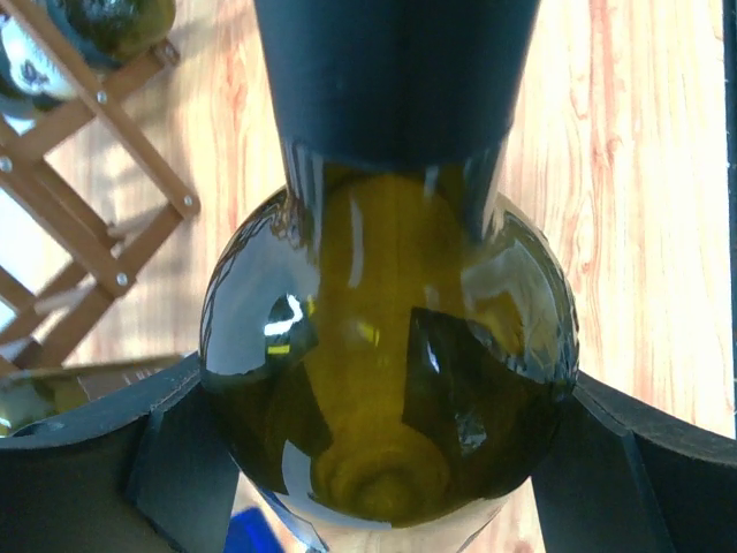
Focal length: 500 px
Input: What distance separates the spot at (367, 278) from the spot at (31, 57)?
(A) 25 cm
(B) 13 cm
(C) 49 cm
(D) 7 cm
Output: (C)
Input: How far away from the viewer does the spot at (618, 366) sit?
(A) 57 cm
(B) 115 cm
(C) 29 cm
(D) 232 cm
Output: (C)
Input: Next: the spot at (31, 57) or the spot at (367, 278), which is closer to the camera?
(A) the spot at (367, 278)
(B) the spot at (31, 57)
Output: (A)
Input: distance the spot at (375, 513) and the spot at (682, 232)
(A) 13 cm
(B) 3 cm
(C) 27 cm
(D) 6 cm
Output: (C)
